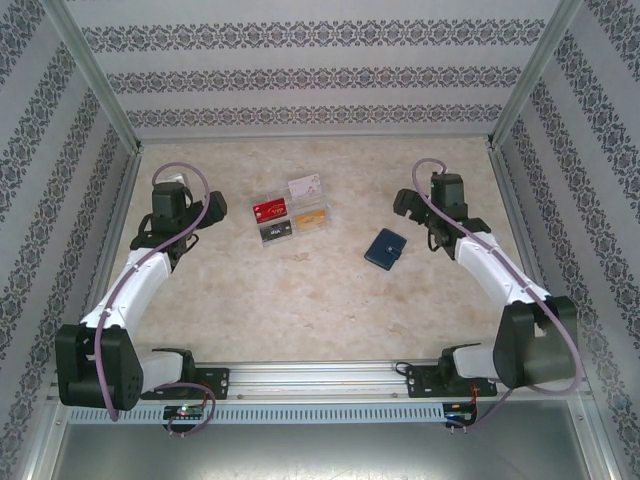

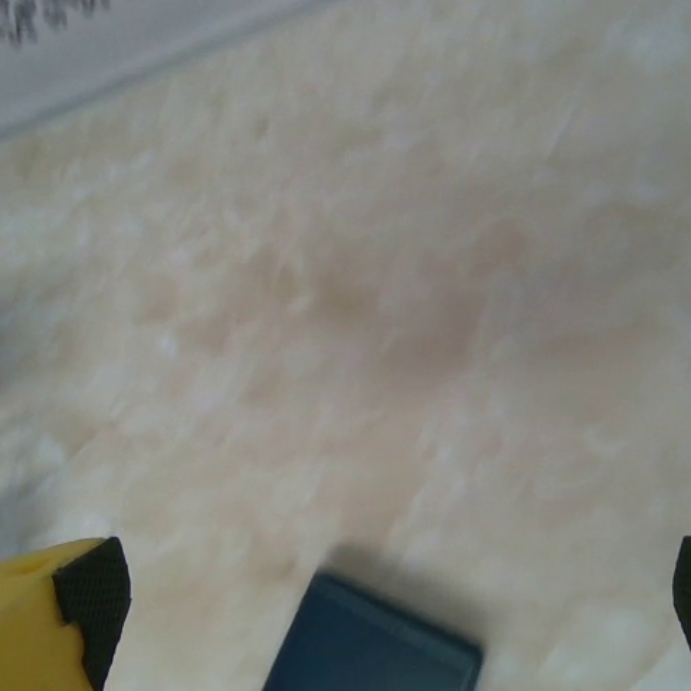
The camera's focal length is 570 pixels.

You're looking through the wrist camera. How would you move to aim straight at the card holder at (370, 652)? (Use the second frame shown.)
Left by 1.1 centimeters; down by 12.3 centimeters
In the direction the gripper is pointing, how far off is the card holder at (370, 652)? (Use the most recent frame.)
About 7.4 centimeters
